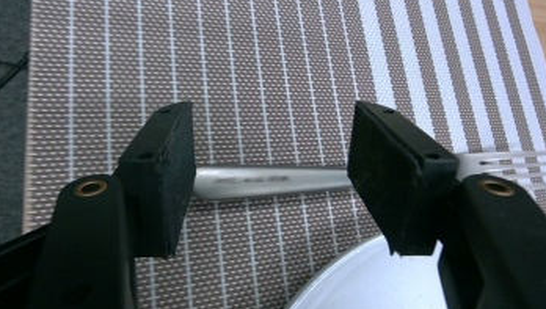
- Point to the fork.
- <273, 181>
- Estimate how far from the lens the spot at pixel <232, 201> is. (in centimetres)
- 14.0 centimetres
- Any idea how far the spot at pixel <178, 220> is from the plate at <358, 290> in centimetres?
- 9.1 centimetres
